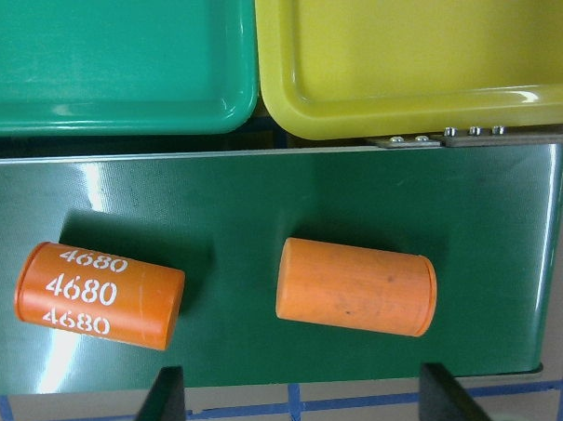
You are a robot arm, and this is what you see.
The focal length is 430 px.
Direction to move the gripper sideways, toward the yellow tray @ 351,69: right.
The vertical direction in the picture that takes the green tray @ 212,216 to the yellow tray @ 351,69 is up.
In the frame, the yellow tray @ 351,69 relative to the green tray @ 212,216 is on the right.
